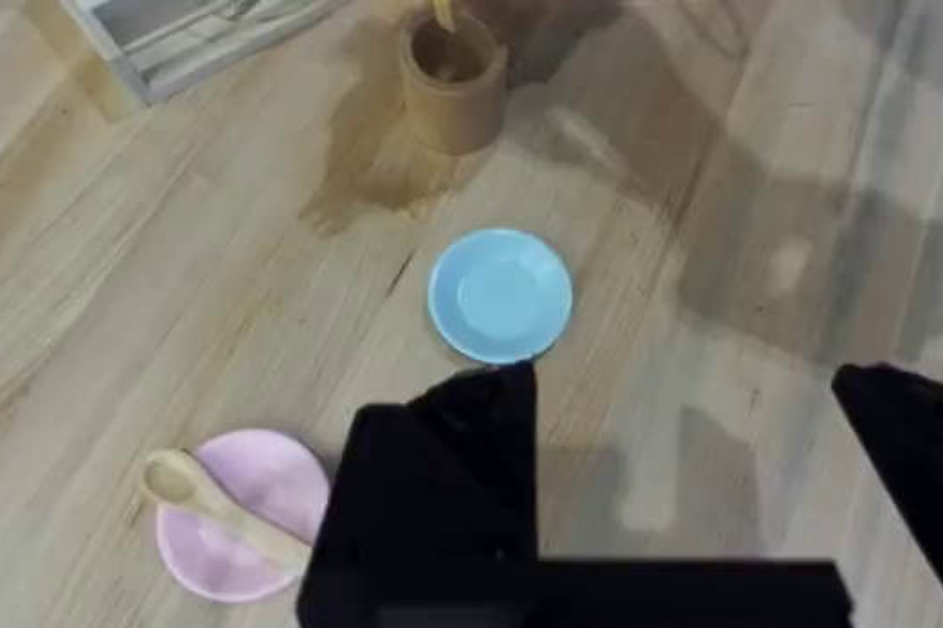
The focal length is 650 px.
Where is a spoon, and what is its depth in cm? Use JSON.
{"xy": [177, 484], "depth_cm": 30.7}
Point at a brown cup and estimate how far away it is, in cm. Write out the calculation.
Position in the image: (454, 63)
Opposite edges: (402, 82), (504, 82)
Size in pixels = 504 − 402 = 102 px
Real size ≈ 5.5 cm
Distance = focal length × real size / size in pixels = 650 × 5.5 / 102 = 35.0 cm
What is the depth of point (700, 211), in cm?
40.3
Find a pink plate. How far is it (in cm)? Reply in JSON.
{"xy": [261, 465], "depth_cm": 32.2}
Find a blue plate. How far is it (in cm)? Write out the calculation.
Position in the image: (501, 281)
Opposite edges: (429, 296), (571, 296)
Size in pixels = 571 − 429 = 142 px
Real size ≈ 7.8 cm
Distance = focal length × real size / size in pixels = 650 × 7.8 / 142 = 35.7 cm
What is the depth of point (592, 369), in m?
0.365
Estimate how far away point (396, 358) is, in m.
0.354
